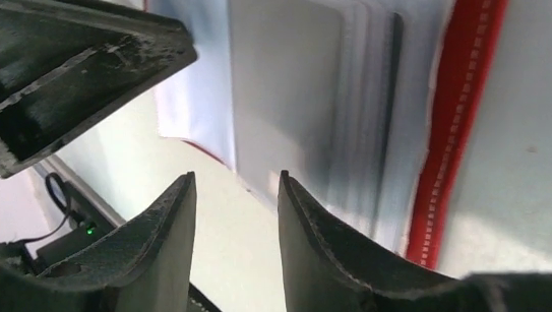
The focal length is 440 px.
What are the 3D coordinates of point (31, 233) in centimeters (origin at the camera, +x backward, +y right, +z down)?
(-71.5, -41.6, 13.1)

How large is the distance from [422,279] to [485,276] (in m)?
0.036

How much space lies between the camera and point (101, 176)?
0.393 m

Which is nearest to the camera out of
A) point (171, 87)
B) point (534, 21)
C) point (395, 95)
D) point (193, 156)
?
point (534, 21)

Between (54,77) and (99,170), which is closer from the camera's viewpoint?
(54,77)

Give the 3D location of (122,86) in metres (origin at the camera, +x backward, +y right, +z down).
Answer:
(-0.167, -0.060, -0.027)

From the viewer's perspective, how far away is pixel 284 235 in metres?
0.129

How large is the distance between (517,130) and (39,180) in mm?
665

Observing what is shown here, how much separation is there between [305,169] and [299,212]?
0.165ft

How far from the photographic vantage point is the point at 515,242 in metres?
0.128

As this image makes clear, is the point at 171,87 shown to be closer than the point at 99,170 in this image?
Yes

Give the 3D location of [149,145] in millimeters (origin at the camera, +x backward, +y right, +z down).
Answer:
(-284, -84, -7)

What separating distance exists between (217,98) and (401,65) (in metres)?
0.091

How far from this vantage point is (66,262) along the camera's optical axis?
0.076 metres

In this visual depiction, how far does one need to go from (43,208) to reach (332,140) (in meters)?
0.698

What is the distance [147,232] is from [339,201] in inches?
3.01

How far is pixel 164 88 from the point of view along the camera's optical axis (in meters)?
0.209

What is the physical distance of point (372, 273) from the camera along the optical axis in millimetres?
72

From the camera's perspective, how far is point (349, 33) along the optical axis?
11.8 cm

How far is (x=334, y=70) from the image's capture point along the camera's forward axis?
0.127 meters

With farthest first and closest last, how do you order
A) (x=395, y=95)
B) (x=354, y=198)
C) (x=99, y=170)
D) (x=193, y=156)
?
(x=99, y=170)
(x=193, y=156)
(x=354, y=198)
(x=395, y=95)

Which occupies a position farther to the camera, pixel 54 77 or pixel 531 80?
pixel 54 77

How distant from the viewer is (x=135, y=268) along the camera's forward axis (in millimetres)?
72
